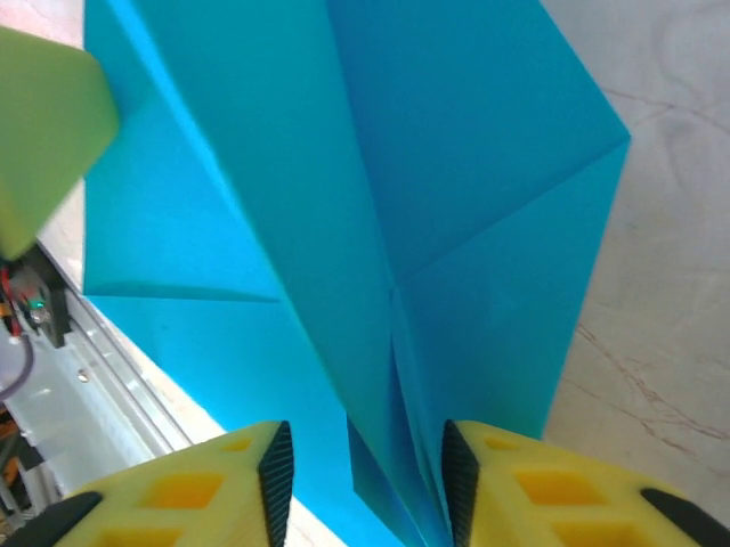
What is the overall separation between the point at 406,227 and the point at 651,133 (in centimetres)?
4.1

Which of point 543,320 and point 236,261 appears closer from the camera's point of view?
point 543,320

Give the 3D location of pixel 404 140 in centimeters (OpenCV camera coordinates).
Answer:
(0.8, -2.4, 7.8)

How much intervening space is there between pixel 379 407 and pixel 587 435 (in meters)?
0.040

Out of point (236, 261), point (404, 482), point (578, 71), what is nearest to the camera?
point (578, 71)

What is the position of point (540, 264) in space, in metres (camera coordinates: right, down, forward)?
(0.030, -0.002, 0.076)

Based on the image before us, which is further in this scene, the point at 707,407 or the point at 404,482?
the point at 404,482

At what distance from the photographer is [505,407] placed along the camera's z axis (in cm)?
9.0

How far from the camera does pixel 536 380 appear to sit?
84 mm

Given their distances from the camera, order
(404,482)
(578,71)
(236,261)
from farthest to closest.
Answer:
(236,261) > (404,482) > (578,71)

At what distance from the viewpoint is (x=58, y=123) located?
0.076 meters

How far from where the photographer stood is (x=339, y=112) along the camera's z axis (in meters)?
0.077

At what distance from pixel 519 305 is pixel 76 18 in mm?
173

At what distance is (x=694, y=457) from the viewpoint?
0.073 metres

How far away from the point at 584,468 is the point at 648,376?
0.063 feet

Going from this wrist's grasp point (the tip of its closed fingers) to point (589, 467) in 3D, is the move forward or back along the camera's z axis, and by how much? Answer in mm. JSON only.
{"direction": "back", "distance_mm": 24}

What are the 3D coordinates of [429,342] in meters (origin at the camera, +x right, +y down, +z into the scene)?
(0.014, 0.014, 0.093)

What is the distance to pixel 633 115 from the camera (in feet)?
0.205

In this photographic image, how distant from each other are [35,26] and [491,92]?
19.7cm

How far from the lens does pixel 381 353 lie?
88 mm

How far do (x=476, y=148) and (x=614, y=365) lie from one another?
0.044 meters

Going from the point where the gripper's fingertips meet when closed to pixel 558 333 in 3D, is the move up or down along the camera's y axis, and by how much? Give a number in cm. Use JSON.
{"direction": "up", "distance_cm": 2.5}

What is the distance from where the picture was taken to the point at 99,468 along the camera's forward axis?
41.7 cm

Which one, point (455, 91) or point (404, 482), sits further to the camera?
point (404, 482)

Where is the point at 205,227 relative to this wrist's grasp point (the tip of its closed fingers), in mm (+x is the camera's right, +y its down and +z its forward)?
(-41, -47, 21)

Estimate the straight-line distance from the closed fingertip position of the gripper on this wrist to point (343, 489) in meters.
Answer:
0.058

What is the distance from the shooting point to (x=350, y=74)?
0.077m
